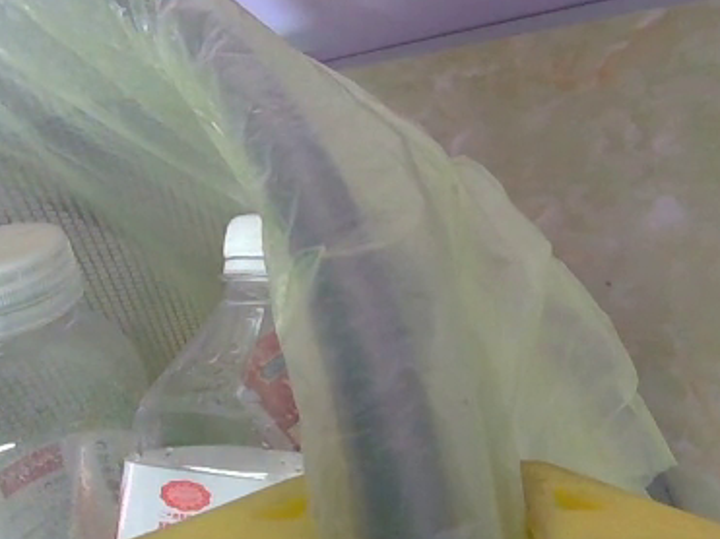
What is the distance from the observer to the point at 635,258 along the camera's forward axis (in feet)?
1.133

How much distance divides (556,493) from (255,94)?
0.054 meters

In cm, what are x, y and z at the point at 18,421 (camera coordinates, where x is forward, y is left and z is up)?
(21.8, 9.3, -4.1)

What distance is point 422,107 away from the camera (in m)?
0.440

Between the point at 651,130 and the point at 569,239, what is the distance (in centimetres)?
6.7

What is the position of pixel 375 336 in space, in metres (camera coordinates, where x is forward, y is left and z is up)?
(0.071, -0.002, -0.006)

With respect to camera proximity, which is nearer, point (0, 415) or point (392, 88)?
point (0, 415)

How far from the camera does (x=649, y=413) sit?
323 mm

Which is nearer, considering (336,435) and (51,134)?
(336,435)

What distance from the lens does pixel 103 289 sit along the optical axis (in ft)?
0.769

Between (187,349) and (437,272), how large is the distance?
0.528 feet

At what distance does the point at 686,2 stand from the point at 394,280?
364 mm

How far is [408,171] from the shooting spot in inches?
3.21

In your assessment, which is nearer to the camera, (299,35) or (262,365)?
(262,365)

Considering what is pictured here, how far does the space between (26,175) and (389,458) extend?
17.8 centimetres

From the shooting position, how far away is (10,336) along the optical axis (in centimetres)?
21.3

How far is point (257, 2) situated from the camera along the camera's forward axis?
1.529 feet

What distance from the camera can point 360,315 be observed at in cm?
7.2

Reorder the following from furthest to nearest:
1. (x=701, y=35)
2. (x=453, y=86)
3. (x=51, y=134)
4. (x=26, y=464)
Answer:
1. (x=453, y=86)
2. (x=701, y=35)
3. (x=26, y=464)
4. (x=51, y=134)

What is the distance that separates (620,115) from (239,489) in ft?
0.886

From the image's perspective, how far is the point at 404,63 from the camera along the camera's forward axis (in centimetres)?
45.8

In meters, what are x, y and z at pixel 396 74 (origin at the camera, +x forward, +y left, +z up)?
(0.458, -0.023, 0.120)

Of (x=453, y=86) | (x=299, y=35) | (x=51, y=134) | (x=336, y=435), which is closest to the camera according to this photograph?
(x=336, y=435)
